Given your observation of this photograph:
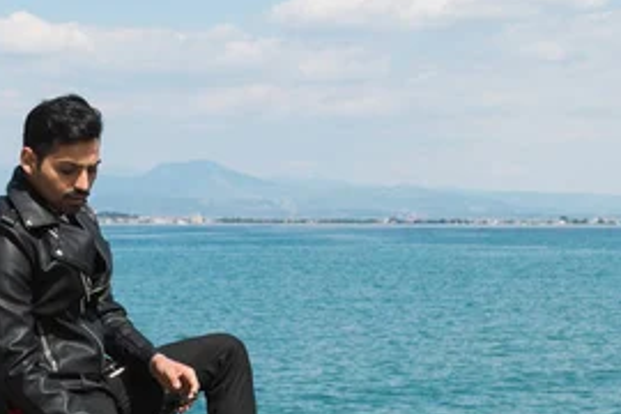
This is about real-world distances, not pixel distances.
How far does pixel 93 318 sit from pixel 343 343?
45521 millimetres

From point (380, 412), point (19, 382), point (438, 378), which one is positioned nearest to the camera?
point (19, 382)

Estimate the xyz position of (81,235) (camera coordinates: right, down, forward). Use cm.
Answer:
(-124, 16, 745)

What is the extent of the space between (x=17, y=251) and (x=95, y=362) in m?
0.76

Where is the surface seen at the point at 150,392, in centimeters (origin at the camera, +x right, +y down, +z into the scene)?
(-94, 109, 799)

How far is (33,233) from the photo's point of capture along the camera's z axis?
23.8 feet

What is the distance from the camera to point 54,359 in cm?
722

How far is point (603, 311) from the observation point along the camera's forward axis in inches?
2835

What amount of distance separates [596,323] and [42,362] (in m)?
59.0

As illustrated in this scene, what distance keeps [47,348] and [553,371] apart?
3825cm

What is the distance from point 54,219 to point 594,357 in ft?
141

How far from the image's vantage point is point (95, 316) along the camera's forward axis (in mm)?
7717

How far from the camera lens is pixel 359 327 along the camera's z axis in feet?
199

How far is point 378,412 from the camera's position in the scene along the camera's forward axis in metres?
33.9

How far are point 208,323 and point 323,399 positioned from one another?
1214 inches

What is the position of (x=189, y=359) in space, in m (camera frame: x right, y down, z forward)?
(-0.68, 0.86, 7.70)

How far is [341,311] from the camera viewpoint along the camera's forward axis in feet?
236

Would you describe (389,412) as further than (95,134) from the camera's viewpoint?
Yes

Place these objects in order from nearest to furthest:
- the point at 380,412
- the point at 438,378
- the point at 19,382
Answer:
1. the point at 19,382
2. the point at 380,412
3. the point at 438,378

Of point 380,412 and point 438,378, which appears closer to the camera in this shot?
point 380,412

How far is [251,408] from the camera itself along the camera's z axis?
311 inches

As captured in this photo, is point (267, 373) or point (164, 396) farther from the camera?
point (267, 373)

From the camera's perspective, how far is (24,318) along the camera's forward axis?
707cm
